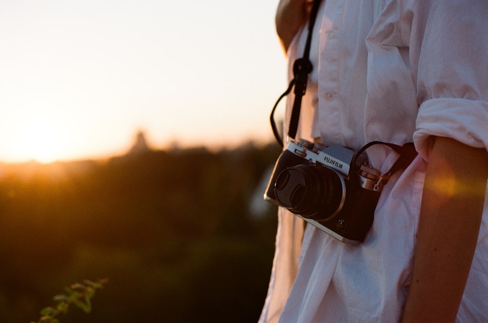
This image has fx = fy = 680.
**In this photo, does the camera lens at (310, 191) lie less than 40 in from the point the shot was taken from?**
Yes

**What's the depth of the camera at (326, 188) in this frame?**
26.7 in

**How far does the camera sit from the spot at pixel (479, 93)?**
23.4 in

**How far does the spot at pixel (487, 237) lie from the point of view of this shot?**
25.9 in

